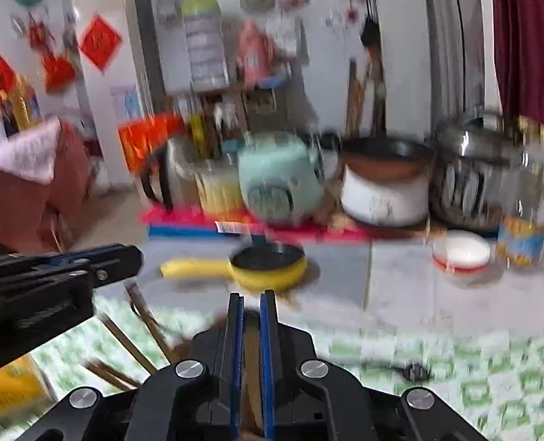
Distance, the point at x=155, y=36 to the point at x=375, y=56, in cm? Reply in plain English.
The straight-line distance between the point at x=155, y=36 and the point at x=375, y=56 is 162 centimeters.
What's the depth to the point at x=170, y=25, in cm? Reply in plain English.
The distance between the camera and the point at x=170, y=25 comes out to 216 centimeters.
Is the point at x=155, y=36 more distant from the camera than 100 centimeters?
Yes.
